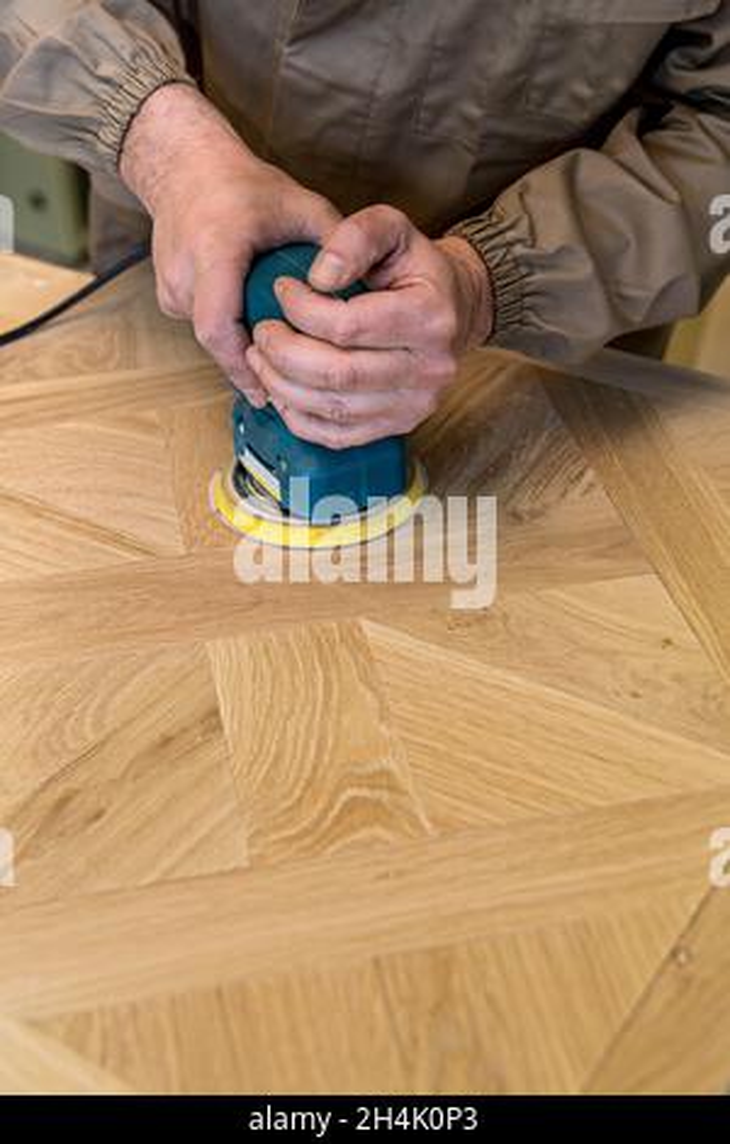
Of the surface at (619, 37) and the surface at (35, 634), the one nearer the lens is the surface at (35, 634).
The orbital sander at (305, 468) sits 111.4 cm from the camera.
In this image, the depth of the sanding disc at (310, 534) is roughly 112.6 cm.
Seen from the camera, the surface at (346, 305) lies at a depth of 106.5 cm.
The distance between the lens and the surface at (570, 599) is 108.1 cm.
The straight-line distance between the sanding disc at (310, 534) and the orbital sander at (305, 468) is 4.0 cm.
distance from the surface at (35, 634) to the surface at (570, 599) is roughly 30.3 cm
